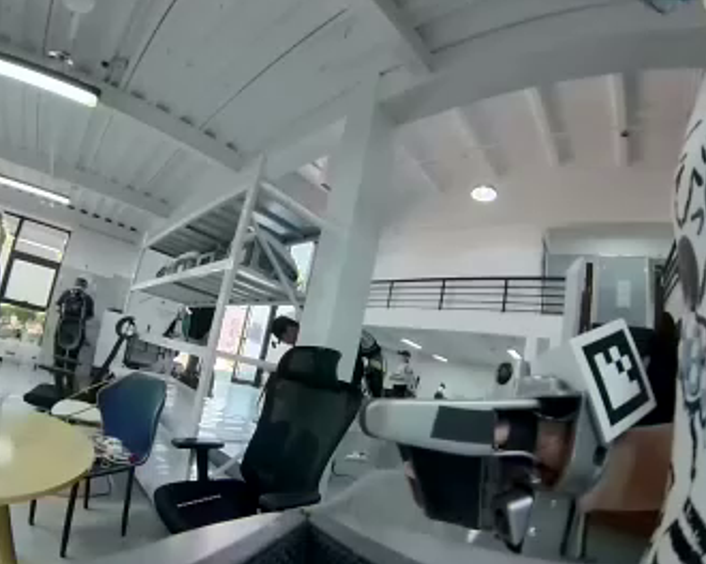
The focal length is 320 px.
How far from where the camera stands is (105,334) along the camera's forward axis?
173.45 inches

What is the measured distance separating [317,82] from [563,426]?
8.542ft

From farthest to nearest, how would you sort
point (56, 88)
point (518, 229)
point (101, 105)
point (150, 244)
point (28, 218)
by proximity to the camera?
point (518, 229)
point (28, 218)
point (150, 244)
point (101, 105)
point (56, 88)

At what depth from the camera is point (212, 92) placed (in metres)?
2.35

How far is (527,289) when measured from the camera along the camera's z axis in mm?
7011

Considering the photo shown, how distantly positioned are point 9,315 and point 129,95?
173.69 inches

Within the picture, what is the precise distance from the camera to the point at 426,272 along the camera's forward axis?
8.04 m

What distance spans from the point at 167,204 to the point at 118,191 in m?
0.73

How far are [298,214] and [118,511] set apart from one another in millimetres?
2042

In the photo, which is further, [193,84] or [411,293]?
[411,293]

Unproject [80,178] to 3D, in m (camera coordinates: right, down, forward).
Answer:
(-3.480, -1.562, 3.390)

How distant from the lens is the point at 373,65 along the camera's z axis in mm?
2051

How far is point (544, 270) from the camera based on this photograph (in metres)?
6.99

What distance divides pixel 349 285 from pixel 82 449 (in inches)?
54.04

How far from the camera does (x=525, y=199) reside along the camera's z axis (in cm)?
665.1

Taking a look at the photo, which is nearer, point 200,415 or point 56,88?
point 200,415

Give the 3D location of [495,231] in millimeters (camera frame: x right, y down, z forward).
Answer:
(3340, -1243, 7608)

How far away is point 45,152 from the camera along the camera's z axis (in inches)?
117.10

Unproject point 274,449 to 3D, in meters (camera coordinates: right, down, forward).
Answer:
(-0.337, 0.744, 1.272)

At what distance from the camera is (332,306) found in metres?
1.61

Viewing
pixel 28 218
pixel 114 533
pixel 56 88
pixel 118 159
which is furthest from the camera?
pixel 28 218

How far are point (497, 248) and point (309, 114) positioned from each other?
613.7cm

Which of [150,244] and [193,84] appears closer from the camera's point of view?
[193,84]
